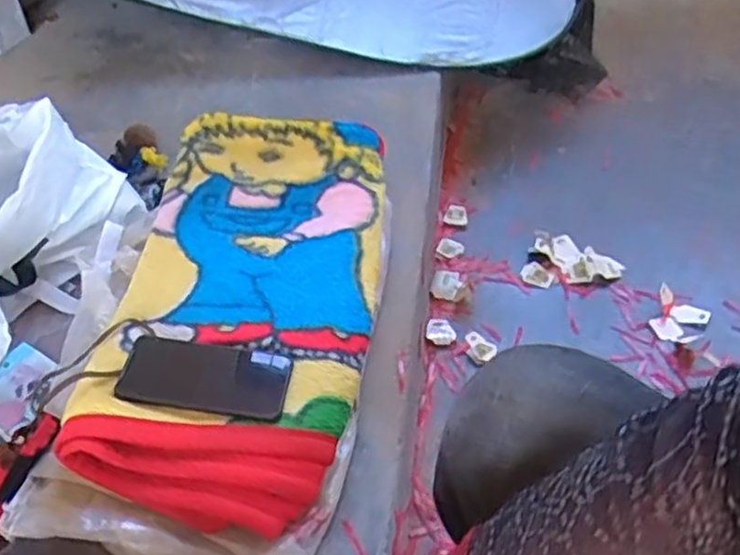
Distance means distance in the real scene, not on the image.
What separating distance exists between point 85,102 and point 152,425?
91.8 cm

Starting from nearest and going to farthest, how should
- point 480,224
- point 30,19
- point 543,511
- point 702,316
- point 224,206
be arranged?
1. point 543,511
2. point 224,206
3. point 702,316
4. point 480,224
5. point 30,19

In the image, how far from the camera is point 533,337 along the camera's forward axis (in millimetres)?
1091

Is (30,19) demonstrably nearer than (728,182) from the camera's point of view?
No

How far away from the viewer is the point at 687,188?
1405mm

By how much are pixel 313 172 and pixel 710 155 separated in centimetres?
90.9

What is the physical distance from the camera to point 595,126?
60.13 inches

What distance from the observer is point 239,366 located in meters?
0.721

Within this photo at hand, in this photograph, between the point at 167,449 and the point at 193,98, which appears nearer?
the point at 167,449

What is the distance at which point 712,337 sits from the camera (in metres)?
1.078

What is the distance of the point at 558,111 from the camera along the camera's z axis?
5.333 feet

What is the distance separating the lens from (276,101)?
1.391 meters

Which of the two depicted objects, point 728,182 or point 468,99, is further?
point 468,99

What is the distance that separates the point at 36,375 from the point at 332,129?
1.585 feet

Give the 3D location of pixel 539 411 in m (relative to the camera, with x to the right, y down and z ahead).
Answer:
(0.103, 0.082, 0.434)

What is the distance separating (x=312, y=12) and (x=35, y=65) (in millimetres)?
592

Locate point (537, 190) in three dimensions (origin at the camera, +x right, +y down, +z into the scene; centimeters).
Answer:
(33.3, -17.3, 142.4)

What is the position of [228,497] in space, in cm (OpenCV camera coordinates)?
(-12.8, 19.9, 63.9)

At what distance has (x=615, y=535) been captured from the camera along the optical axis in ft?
1.124

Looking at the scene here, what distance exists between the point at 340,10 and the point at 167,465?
1.087 meters

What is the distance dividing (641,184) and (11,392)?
3.821ft

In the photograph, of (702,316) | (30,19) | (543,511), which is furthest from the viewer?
(30,19)

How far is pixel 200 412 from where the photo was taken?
2.244ft
